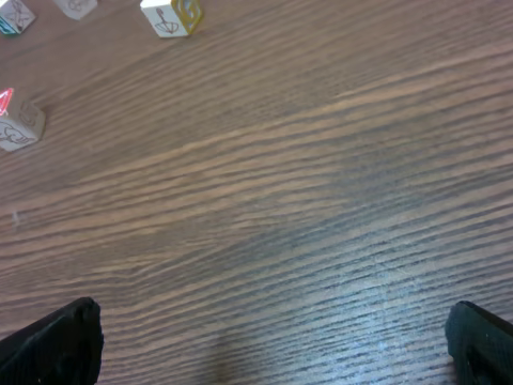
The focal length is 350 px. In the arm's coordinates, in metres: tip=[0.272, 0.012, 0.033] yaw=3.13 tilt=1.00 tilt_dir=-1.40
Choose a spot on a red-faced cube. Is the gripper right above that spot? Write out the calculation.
Red-faced cube: pixel (9, 121)
Going straight down, the gripper lands at: (314, 342)
Gap right in the picture ≈ -0.210 m
Gap up in the picture ≈ 0.149 m
Picture right, in the arm's axes = (cos(yaw), sin(yaw)) = (cos(3.13), sin(3.13)) = (-1.000, 0.012)
Picture up, in the arm's axes = (-sin(yaw), cos(yaw)) = (-0.012, -1.000)
Move = gap right · picture right + gap up · picture up = -0.210 · (-1.000, 0.012) + 0.149 · (-0.012, -1.000) = (0.208, -0.152) m
New position = tip + move = (0.272, 0.012) + (0.208, -0.152) = (0.480, -0.140) m
Length of the move = √(0.208² + (-0.152)²) = 0.258 m
Lined up (within 0.02 m)? 0.258 ≥ 0.02, so no
